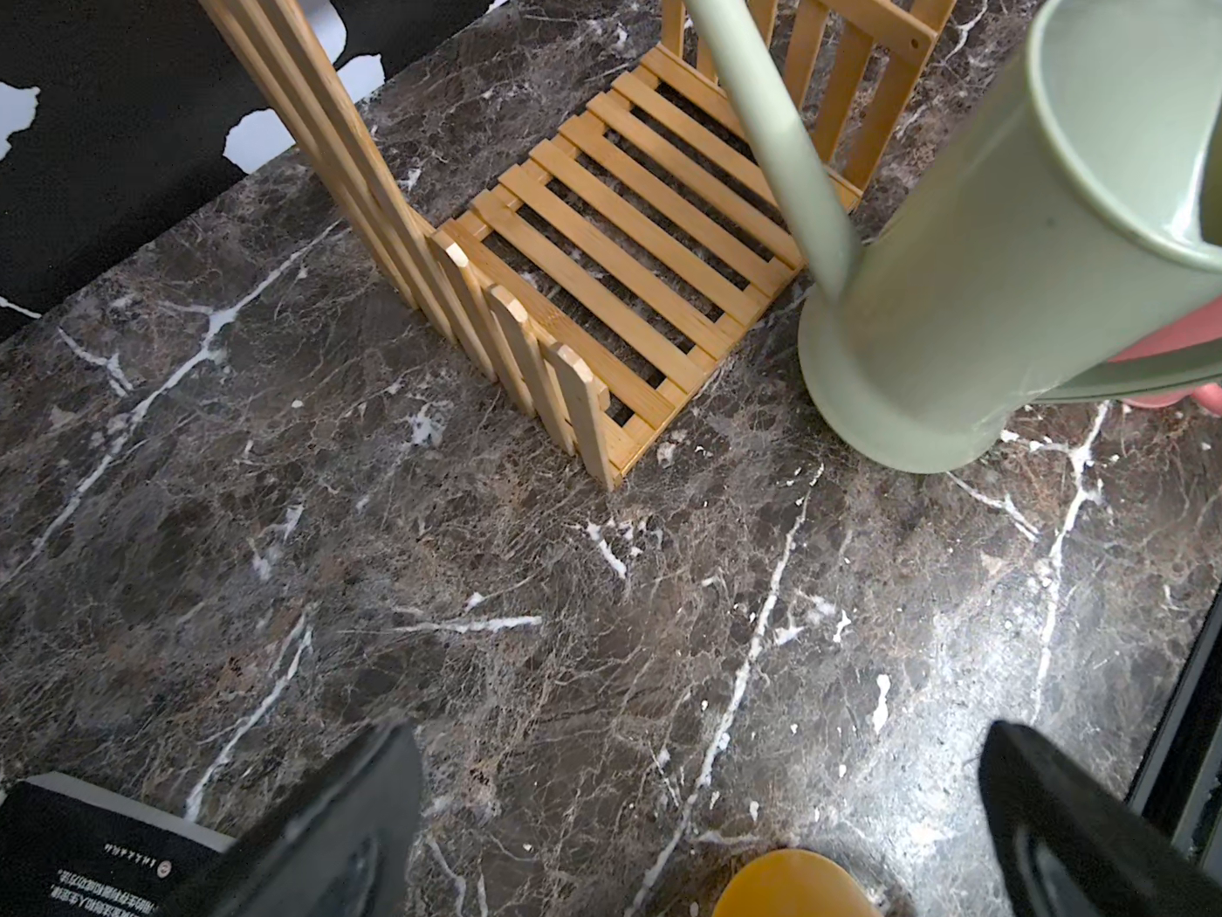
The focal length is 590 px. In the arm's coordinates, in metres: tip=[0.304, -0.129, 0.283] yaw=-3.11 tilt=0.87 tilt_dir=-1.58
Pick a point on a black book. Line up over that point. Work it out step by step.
Black book: pixel (79, 860)
Going straight down, the gripper lands at: (675, 700)
Error right in the picture ~ -0.291 m
Error up in the picture ~ -0.066 m
Picture right, in the arm's axes = (cos(yaw), sin(yaw)) = (cos(-3.11), sin(-3.11)) = (-1.000, -0.032)
Picture up, in the arm's axes = (-sin(yaw), cos(yaw)) = (0.032, -1.000)
Move = error right * picture right + error up * picture up = -0.291 * (-1.000, -0.032) + (-0.066) * (0.032, -1.000) = (0.289, 0.075) m
New position = tip + move = (0.304, -0.129) + (0.289, 0.075) = (0.593, -0.054) m
Length of the move = sqrt(0.289**2 + 0.075**2) = 0.299 m
Lined up already (within 0.02 m)? 0.299 >= 0.02, so no
